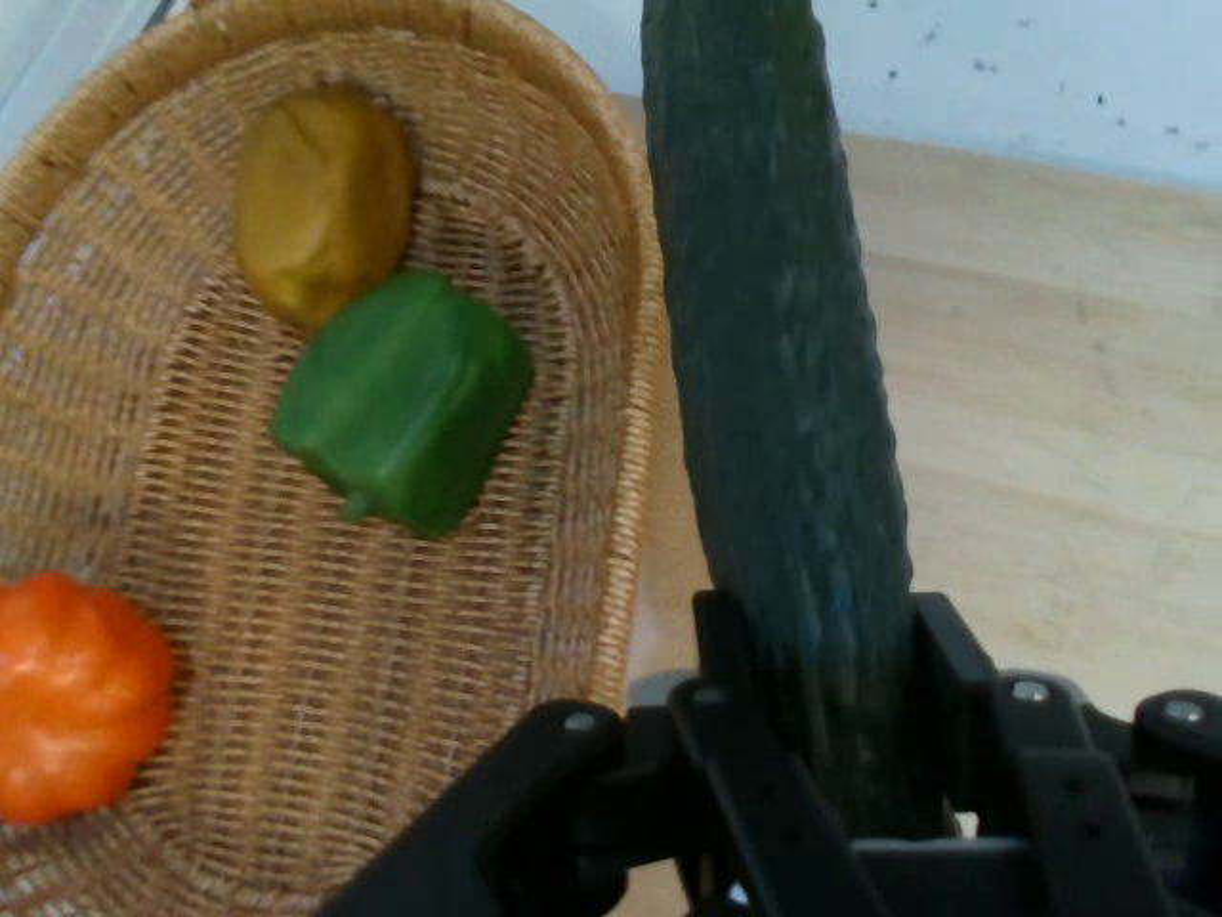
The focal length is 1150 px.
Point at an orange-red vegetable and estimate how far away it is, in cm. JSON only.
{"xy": [71, 694], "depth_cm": 37.0}
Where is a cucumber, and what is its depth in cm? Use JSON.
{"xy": [774, 383], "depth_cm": 16.6}
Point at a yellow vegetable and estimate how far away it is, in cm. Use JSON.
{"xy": [325, 203], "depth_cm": 39.8}
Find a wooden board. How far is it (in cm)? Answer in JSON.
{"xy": [1068, 419], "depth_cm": 38.1}
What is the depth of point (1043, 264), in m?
0.40
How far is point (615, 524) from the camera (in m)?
0.34
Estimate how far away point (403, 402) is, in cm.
36.4
